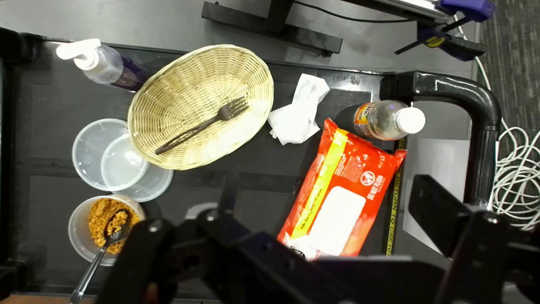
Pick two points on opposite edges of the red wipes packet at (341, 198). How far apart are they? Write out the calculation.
Real span ≈ 13.2 cm
Edges: (303, 182), (376, 213)
Span in pixels = √((376 - 303)² + (213 - 182)²) = 79 px
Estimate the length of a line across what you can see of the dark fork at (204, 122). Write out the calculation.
Real span ≈ 14.8 cm
Edges: (165, 142), (246, 102)
Span in pixels = √((246 - 165)² + (142 - 102)²) = 90 px
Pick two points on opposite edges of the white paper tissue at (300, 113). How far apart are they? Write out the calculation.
Real span ≈ 12.8 cm
Edges: (279, 140), (326, 83)
Span in pixels = √((326 - 279)² + (140 - 83)²) = 74 px
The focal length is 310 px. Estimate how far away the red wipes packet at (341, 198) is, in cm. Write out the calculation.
Depth = focal length × real span / span in pixels = 310 × 13.2 / 79 = 51.8 cm
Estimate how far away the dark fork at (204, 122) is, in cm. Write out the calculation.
Depth = focal length × real span / span in pixels = 310 × 14.8 / 90 = 51.0 cm
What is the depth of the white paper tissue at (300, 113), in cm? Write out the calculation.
Depth = focal length × real span / span in pixels = 310 × 12.8 / 74 = 53.6 cm
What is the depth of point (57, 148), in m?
0.52
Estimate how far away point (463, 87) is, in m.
0.47
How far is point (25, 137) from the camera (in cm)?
51.1
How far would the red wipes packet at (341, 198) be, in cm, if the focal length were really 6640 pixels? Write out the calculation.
Depth = focal length × real span / span in pixels = 6640 × 13.2 / 79 = 1109.5 cm
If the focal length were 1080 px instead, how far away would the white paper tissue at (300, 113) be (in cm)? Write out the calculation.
Depth = focal length × real span / span in pixels = 1080 × 12.8 / 74 = 186.8 cm
